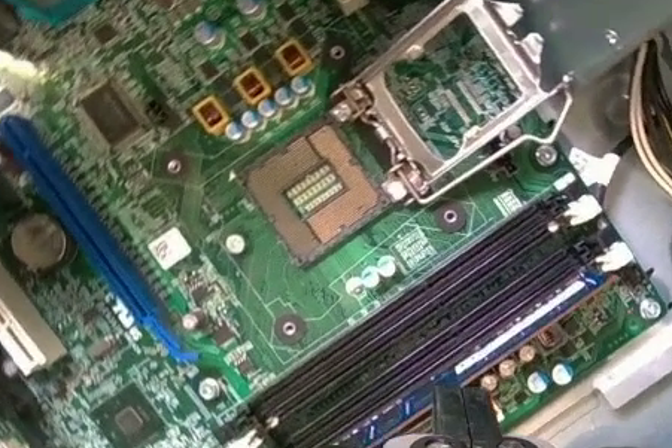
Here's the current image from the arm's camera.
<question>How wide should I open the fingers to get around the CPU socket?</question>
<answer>3.9 cm</answer>
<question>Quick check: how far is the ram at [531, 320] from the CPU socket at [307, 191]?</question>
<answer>9.5 cm</answer>
